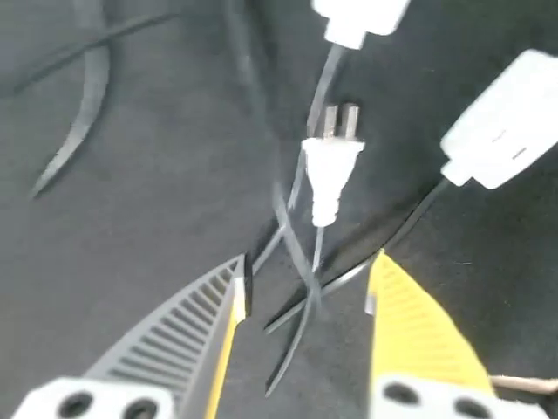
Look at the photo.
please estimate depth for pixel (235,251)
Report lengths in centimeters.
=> Approximately 20.1 cm.
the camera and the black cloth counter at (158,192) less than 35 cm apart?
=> yep
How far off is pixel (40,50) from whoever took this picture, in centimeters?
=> The camera is 15.4 cm from pixel (40,50).
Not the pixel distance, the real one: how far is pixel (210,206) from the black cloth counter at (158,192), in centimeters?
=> I get 2.5 cm.
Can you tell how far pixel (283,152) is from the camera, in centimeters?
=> About 17.6 cm.
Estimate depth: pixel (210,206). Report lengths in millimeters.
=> It's roughly 188 mm from the lens.
